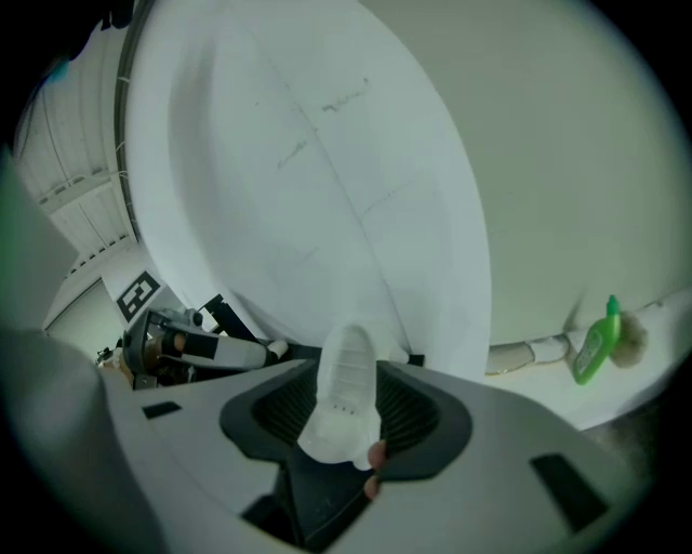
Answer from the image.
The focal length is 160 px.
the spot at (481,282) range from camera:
11 centimetres
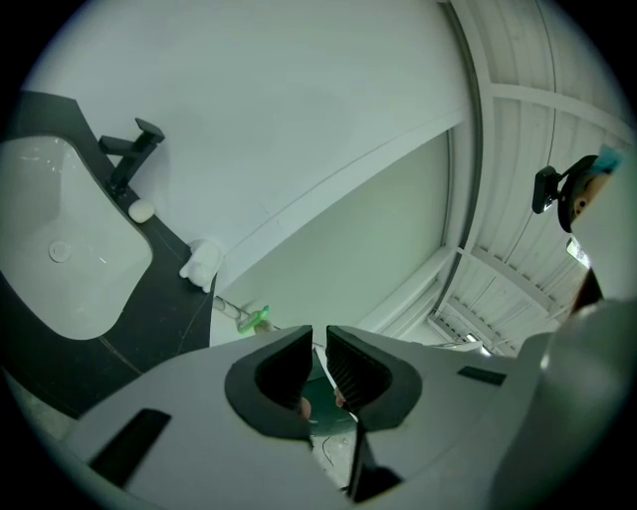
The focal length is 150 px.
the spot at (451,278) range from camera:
225 centimetres
